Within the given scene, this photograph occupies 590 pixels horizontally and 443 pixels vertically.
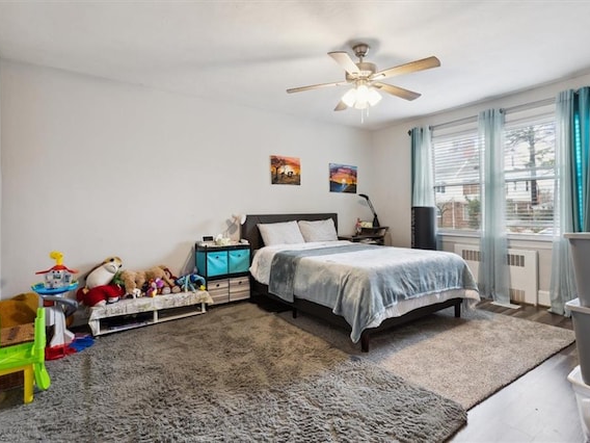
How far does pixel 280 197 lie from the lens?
183 inches

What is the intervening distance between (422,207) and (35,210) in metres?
4.52

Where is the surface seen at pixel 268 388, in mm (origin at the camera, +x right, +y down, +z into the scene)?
(-165, 1056, 1992)

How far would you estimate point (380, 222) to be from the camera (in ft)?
18.3

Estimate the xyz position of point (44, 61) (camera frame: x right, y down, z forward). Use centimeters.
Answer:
(-234, -149, 299)

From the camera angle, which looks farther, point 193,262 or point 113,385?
point 193,262

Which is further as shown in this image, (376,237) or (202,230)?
(376,237)

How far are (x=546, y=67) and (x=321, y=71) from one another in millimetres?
2265

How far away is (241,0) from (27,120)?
2.39 m

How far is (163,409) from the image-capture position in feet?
5.94

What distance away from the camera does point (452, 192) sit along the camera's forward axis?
4554 millimetres

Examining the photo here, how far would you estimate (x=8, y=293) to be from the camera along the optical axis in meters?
2.93

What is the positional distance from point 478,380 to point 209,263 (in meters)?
2.81

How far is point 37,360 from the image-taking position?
1.94m

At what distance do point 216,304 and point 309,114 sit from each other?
9.76 ft

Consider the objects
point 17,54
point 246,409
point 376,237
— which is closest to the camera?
point 246,409

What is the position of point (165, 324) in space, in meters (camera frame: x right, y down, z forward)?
(-1.30, 1.04, 3.19)

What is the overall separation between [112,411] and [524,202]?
4.55 metres

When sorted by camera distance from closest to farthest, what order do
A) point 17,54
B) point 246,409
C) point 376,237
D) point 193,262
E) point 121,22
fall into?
point 246,409 → point 121,22 → point 17,54 → point 193,262 → point 376,237

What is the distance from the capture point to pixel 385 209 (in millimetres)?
5489

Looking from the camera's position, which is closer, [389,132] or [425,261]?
[425,261]

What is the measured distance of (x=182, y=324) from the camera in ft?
10.5

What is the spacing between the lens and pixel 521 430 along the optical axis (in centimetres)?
158
